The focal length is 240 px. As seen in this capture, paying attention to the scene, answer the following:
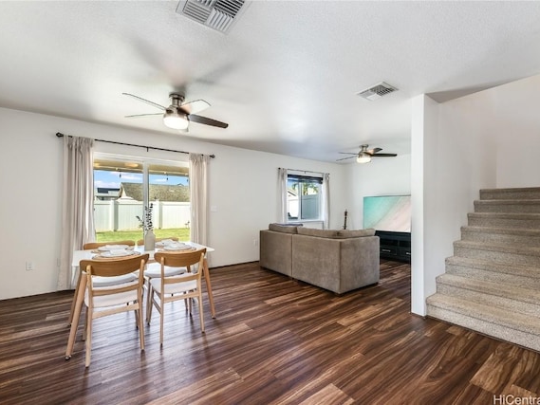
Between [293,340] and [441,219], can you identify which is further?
[441,219]

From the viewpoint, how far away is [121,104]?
3104 mm

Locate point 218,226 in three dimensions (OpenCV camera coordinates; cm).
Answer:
(-108, 50, 512)

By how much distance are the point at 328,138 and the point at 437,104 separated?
1.88m

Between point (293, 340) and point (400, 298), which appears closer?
point (293, 340)

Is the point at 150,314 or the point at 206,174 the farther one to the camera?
the point at 206,174

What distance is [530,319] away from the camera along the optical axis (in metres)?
2.31

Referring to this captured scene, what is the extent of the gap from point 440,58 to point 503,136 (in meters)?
3.35

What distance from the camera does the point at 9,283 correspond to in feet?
10.7

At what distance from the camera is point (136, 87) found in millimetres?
2644

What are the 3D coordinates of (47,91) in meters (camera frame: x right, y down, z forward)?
(-2.52, -1.26, 2.75)

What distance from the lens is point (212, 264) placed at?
499 cm

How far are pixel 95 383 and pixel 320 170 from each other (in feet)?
20.9

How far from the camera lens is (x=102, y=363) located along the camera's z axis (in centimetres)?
194

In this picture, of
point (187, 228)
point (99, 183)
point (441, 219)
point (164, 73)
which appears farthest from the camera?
point (187, 228)

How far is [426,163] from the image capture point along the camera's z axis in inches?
112

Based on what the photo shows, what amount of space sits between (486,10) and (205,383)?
10.4 feet

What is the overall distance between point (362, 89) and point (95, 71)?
8.97 feet

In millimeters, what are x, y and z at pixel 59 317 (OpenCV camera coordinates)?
(-2403, 1309, 2757)

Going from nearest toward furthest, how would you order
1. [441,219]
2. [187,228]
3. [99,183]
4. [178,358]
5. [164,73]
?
[178,358], [164,73], [441,219], [99,183], [187,228]

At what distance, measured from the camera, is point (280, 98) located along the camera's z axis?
9.67ft

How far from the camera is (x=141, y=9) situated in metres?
1.58

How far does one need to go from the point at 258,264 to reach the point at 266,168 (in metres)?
2.25
